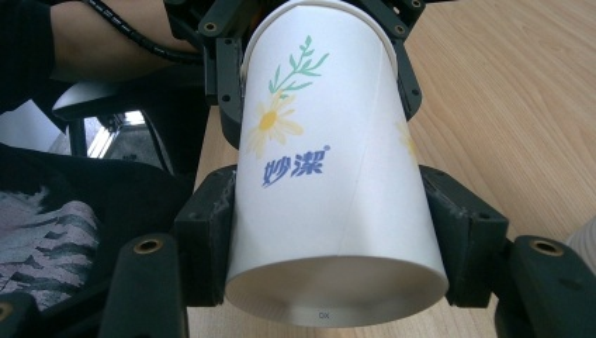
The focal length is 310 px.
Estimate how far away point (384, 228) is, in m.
0.064
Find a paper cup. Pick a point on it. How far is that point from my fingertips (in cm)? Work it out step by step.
Where the fingertips would meet: pixel (321, 186), depth ≈ 11.2 cm
Paper cup: pixel (336, 265), depth ≈ 6.4 cm
Forward = object depth − fingertip depth = 6.4 − 11.2 = -4.8 cm
Right of the fingertips ≈ -0.1 cm
Down from the fingertips ≈ 1.4 cm
Distance = √(forward² + right² + down²) = √((-4.8)² + (-0.1)² + 1.4²) = 5.0 cm
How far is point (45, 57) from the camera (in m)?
0.307
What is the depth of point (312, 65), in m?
0.082
